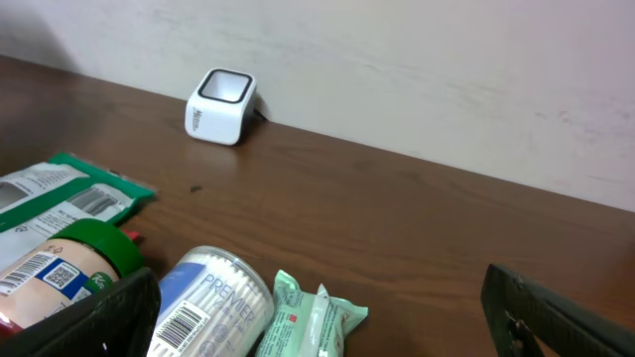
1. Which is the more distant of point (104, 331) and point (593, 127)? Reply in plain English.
The farther one is point (593, 127).
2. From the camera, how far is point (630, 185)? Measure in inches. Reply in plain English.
Maybe 22.6 inches.
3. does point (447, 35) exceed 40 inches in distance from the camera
nope
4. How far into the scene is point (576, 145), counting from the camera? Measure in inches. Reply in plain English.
Roughly 22.0 inches from the viewpoint.
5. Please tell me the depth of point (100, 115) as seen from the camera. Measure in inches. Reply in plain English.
20.5 inches, roughly.
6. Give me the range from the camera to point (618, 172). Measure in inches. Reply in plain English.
About 22.3 inches from the camera.
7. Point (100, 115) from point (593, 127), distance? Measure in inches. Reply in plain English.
I get 32.3 inches.
